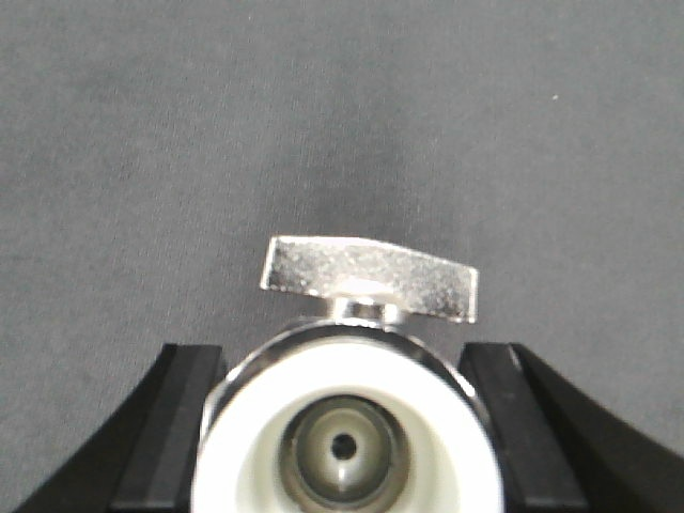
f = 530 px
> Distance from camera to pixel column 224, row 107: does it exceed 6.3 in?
yes
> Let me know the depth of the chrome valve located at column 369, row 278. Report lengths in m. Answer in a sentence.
The estimated depth of the chrome valve located at column 369, row 278 from the camera is 0.119 m.
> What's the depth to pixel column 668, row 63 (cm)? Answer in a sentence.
The range from the camera to pixel column 668, row 63 is 43.5 cm.
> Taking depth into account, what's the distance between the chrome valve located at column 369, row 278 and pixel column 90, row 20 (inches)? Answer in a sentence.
The chrome valve located at column 369, row 278 and pixel column 90, row 20 are 15.2 in apart.
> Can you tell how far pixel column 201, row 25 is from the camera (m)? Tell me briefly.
Pixel column 201, row 25 is at a depth of 0.410 m.
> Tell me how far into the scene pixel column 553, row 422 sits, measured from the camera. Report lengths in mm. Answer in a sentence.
The distance from the camera to pixel column 553, row 422 is 93 mm.
